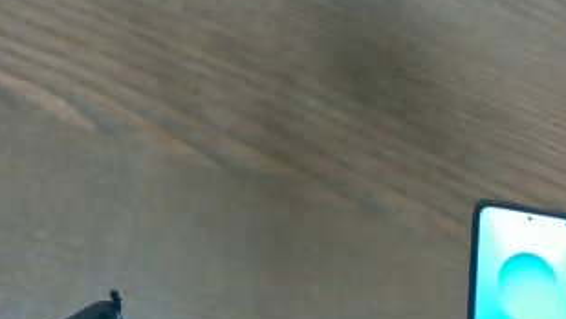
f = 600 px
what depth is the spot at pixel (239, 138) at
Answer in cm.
37.1
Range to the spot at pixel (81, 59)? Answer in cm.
37.3
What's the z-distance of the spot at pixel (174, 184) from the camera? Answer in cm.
35.9
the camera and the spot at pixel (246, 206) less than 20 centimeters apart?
no
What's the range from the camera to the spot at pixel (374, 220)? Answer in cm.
36.7
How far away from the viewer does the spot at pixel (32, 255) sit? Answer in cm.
33.8
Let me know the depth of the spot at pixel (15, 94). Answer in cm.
36.2
